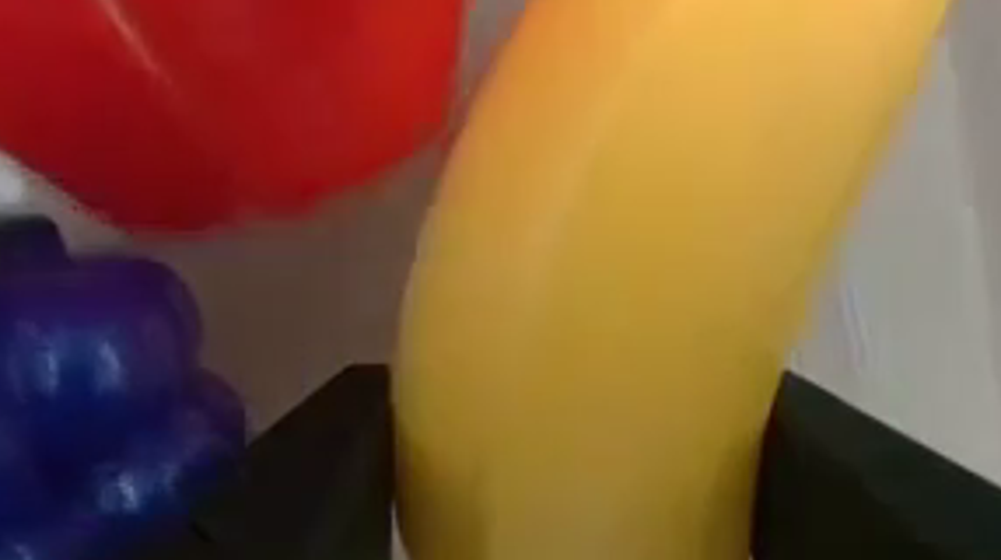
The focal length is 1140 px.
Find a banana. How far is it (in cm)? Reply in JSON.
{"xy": [698, 92], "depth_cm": 8.3}
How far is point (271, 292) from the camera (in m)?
0.13
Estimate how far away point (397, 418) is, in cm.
9.5
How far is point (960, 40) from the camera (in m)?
0.14
